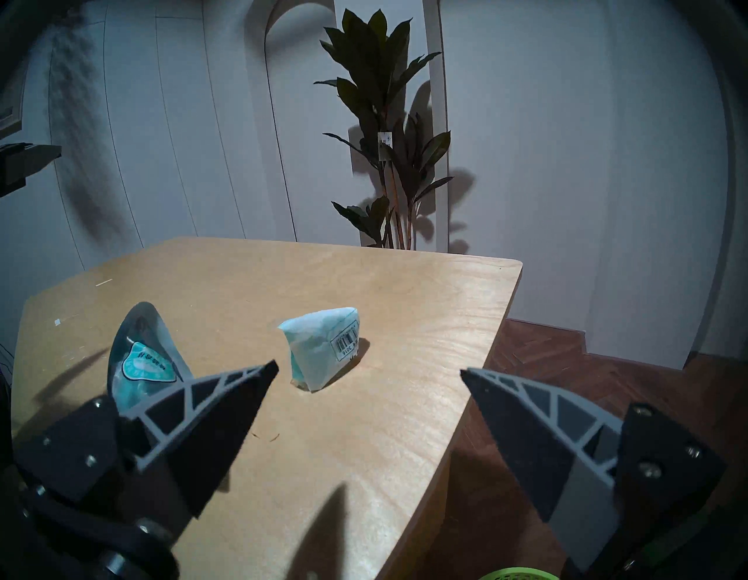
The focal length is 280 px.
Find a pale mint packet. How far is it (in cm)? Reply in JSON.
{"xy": [325, 348], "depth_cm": 22.0}
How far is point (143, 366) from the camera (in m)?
0.159
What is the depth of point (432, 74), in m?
1.197
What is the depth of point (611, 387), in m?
1.037
